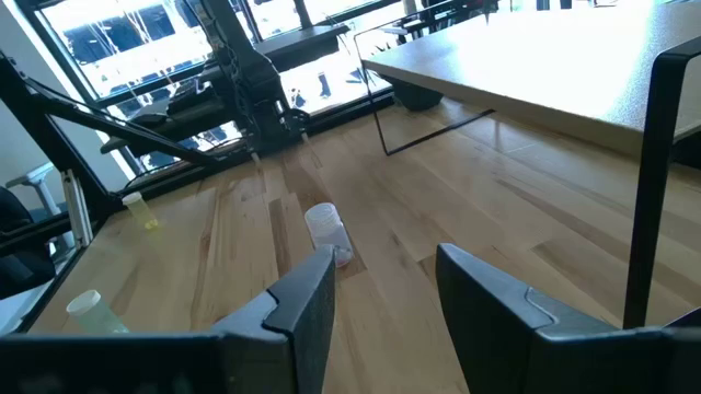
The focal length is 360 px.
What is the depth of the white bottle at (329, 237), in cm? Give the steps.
Real span ≈ 6.6 cm
Endpoints: (317, 204), (340, 265)
Span in pixels = √((340 − 317)² + (265 − 204)²) = 65 px
Distance = focal length × real span ÷ span in pixels = 360 × 6.6 ÷ 65 = 36.6 cm
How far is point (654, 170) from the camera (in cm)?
14.7
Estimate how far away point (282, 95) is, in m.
0.701
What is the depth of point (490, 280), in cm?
7.8
